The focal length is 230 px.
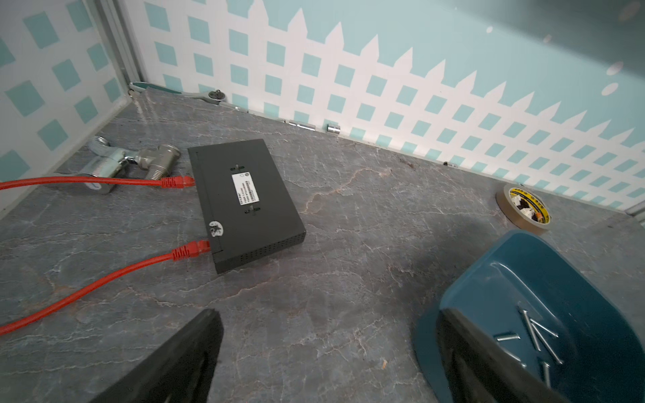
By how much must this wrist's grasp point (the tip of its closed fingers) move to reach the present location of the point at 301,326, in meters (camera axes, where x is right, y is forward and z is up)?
(-0.024, 0.128, -0.072)

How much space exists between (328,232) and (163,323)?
0.188 meters

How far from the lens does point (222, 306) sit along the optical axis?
21.6 centimetres

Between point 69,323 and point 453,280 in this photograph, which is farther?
point 453,280

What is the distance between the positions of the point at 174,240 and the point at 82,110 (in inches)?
10.45

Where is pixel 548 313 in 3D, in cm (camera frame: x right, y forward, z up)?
(30.2, 30.3, -14.9)

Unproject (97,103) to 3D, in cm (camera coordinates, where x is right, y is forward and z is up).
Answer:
(-35.1, 34.6, 13.3)

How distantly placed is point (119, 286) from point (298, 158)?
25.4 cm

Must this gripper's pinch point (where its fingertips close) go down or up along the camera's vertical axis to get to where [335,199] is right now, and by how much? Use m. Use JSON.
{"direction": "up", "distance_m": 0.045}

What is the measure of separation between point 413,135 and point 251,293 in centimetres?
40.8

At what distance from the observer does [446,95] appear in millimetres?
408

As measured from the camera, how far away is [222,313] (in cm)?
21.3

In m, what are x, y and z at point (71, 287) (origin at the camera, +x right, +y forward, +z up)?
(-0.221, 0.196, -0.075)

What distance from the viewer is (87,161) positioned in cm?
26.7

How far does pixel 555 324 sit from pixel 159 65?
0.701 metres

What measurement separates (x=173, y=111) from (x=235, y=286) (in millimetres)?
285

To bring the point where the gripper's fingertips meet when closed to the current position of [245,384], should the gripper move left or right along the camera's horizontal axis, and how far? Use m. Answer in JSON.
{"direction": "left", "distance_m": 0.067}

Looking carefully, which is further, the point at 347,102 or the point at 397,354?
the point at 347,102

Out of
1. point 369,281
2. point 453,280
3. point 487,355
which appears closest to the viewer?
point 487,355

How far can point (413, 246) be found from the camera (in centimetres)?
32.1

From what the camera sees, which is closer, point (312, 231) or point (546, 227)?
point (312, 231)

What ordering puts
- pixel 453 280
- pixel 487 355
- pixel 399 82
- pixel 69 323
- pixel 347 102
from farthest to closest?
pixel 347 102 > pixel 399 82 > pixel 453 280 > pixel 69 323 > pixel 487 355

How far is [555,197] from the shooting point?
0.506m

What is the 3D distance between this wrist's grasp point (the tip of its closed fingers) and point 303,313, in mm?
152

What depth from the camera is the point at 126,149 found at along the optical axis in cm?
29.3

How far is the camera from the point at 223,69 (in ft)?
1.270

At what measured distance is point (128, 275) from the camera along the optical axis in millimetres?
212
